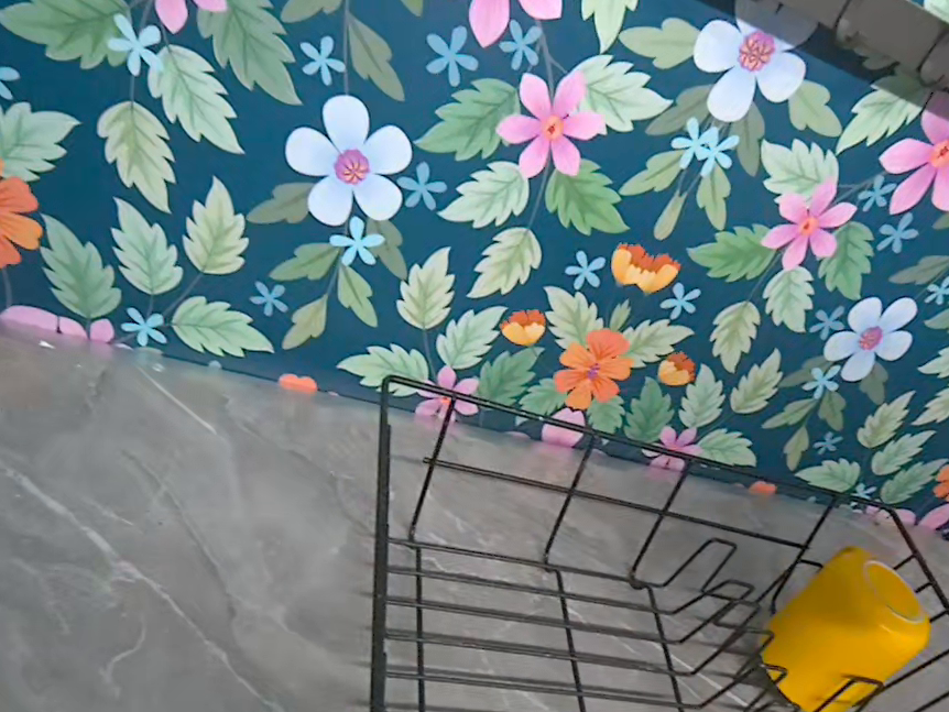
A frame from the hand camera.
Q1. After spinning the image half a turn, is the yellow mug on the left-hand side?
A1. Yes

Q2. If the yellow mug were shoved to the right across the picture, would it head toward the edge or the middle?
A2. The edge

